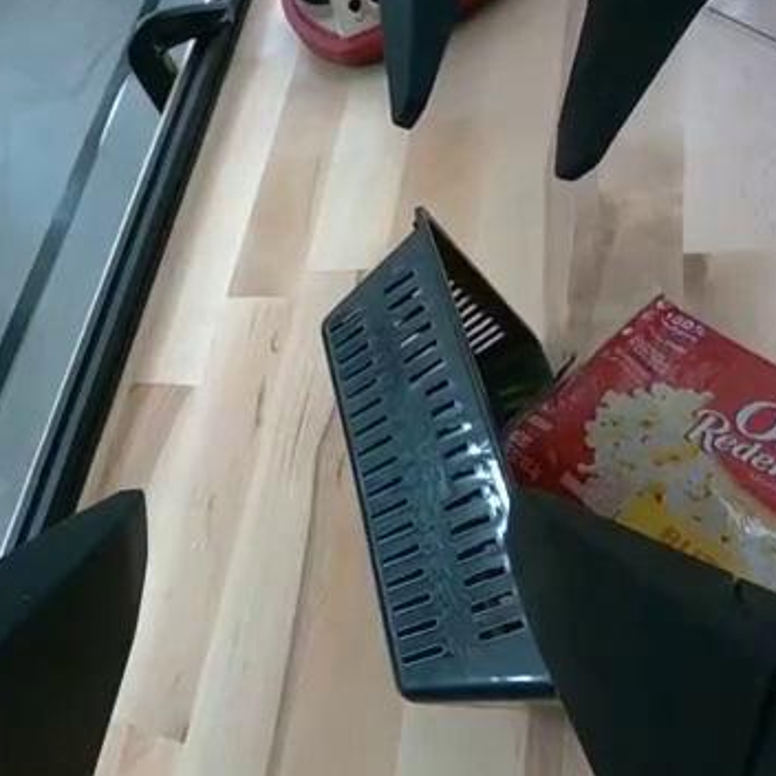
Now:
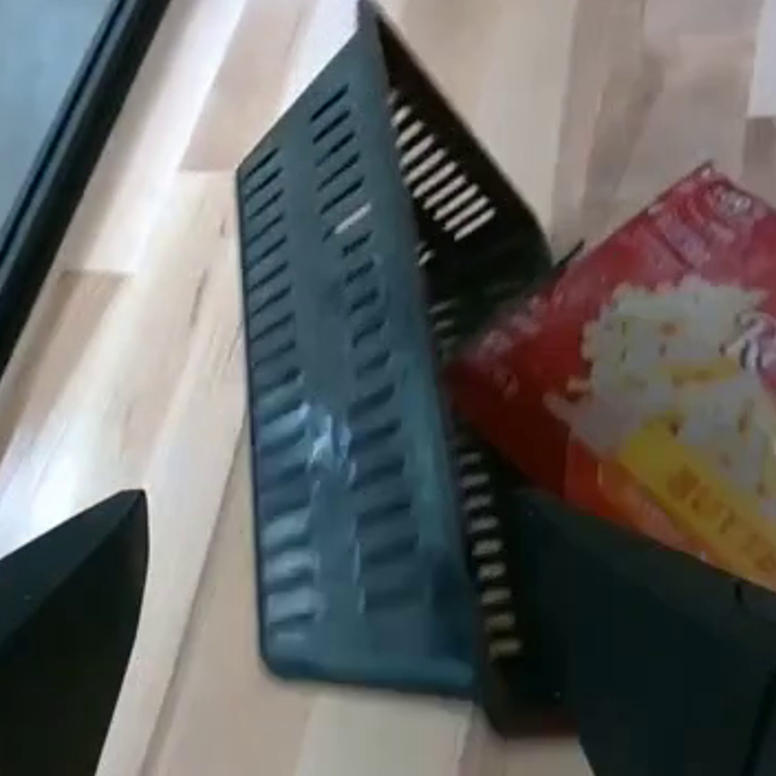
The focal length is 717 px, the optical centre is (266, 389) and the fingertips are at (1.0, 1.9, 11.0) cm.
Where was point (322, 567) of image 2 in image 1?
[443, 614]
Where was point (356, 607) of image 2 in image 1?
[473, 641]
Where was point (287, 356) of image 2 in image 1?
[391, 467]
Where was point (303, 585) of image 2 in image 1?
[429, 628]
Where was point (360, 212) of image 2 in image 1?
[438, 366]
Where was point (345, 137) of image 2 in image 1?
[416, 308]
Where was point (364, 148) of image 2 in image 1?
[434, 318]
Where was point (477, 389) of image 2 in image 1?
[515, 476]
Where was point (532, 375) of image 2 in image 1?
[549, 462]
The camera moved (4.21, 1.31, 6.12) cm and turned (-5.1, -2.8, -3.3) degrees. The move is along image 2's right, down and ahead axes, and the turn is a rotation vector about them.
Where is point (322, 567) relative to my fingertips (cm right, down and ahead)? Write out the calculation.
Same point in image 1: (443, 614)
Lens distortion: small
Corrected for the turn = (443, 614) rotated by (5.1, 2.8, 3.3) degrees = (465, 559)
Parallax in x = 465 − 322 = 143 px
Pixels from centre = 465 − 266 = 199 px
Depth = (focal length × move right − pixels from centre × move ahead) / parallax = (717 × 4.21 − 199 × 6.12) / 143 = (3018.57 − 1217.88) / 143 = 1800.69 / 143 = 12.6 cm
Right of the camera = (x − centre x) × depth / focal length = (322 − 266) × 12.6 / 717 = 1.0 cm
Down from the camera = (y − centre y) × depth / focal length = (567 − 389) × 12.6 / 717 = 3.1 cm
Offset = (right, down, depth) − fingertips = (1.0, 3.1, 12.6) − (1.0, 1.9, 11.0) = (0.0, 1.2, 1.6) cm
Would the fingertips close on that exact spot? maybe
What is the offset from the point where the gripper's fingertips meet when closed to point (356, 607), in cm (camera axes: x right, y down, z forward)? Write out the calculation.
Same point in image 1: (473, 641)
Lens distortion: small
Corrected for the turn = (473, 641) rotated by (5.1, 2.8, 3.3) degrees = (492, 587)
Parallax in x = 492 − 356 = 136 px
Pixels from centre = 492 − 266 = 226 px
Depth = (focal length × move right − pixels from centre × move ahead) / parallax = (717 × 4.21 − 226 × 6.12) / 136 = (3018.57 − 1383.12) / 136 = 1635.45 / 136 = 12.0 cm
Right of the camera = (x − centre x) × depth / focal length = (356 − 266) × 12.0 / 717 = 1.5 cm
Down from the camera = (y − centre y) × depth / focal length = (607 − 389) × 12.0 / 717 = 3.6 cm
Offset = (right, down, depth) − fingertips = (1.5, 3.6, 12.0) − (1.0, 1.9, 11.0) = (0.5, 1.7, 1.0) cm
Would the fingertips close on that exact spot? no
